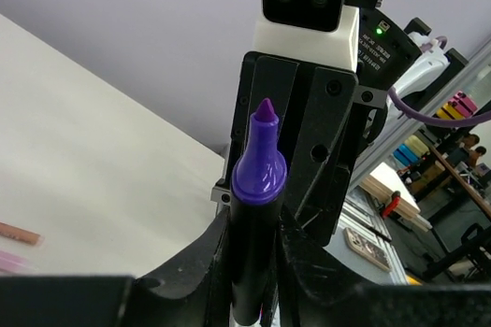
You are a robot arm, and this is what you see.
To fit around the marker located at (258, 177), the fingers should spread 1.6 cm.
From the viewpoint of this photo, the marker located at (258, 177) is 10.4 cm away.
